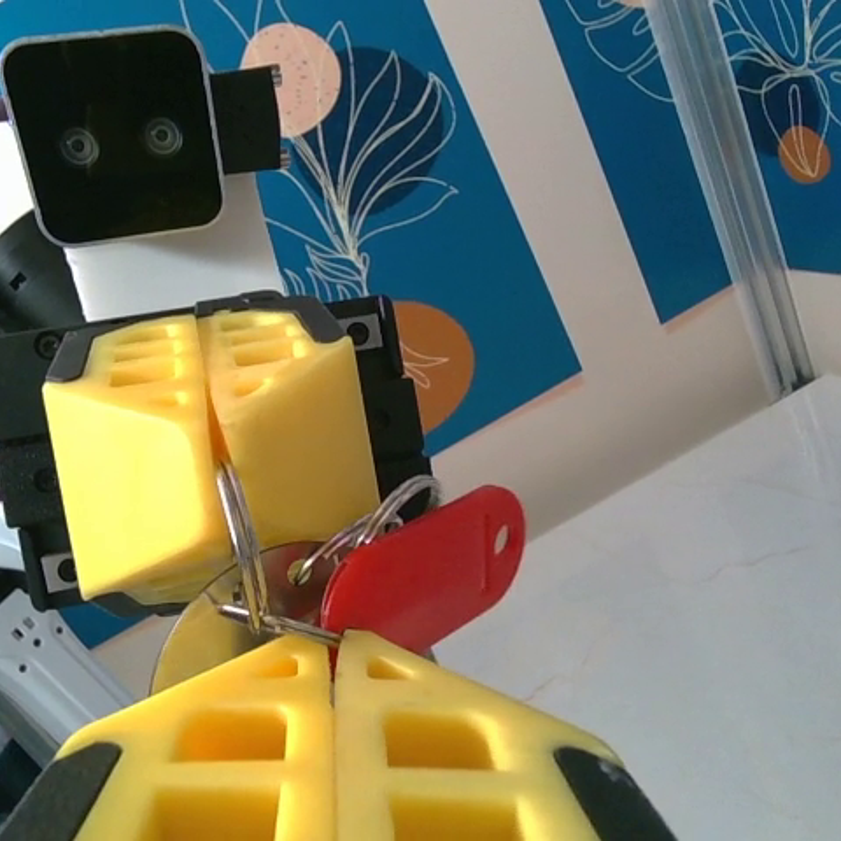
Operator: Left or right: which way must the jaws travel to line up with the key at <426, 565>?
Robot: right
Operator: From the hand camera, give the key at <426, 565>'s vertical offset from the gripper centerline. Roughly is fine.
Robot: 1 cm up
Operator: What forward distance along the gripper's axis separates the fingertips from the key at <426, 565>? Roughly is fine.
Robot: 1 cm
